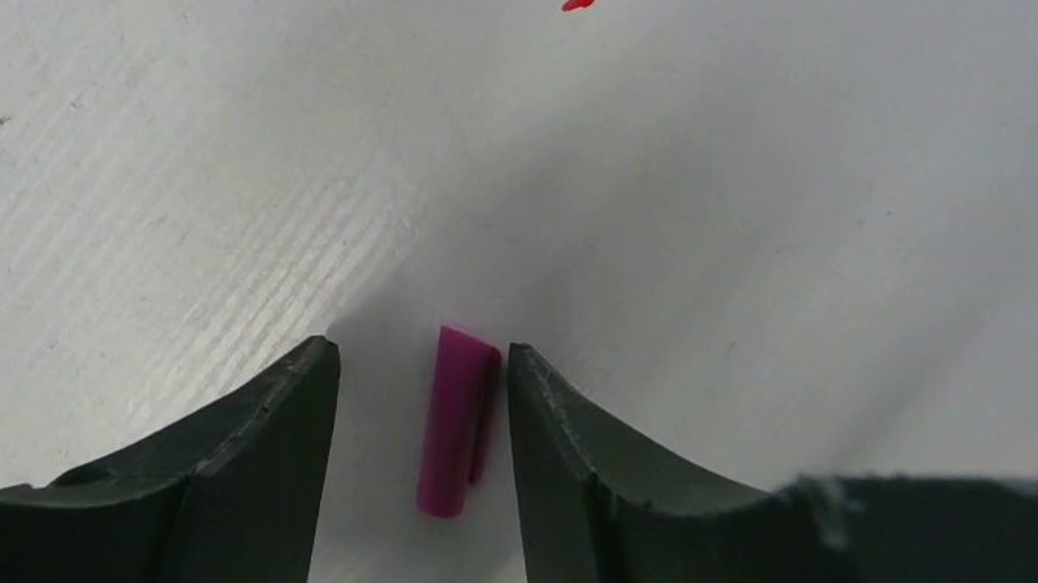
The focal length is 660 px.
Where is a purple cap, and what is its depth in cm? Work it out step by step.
Pixel: (469, 359)
Edges: (447, 516), (472, 337)
Size in the image = √((472 - 447)² + (516 - 337)²) = 181 px
Physical size ≈ 4.1 cm
Distance from the camera = focal length · physical size / size in the image = 660 · 4.1 / 181 = 15.0 cm
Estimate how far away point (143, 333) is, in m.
0.152
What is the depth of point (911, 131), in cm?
14.7
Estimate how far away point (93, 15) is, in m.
0.148
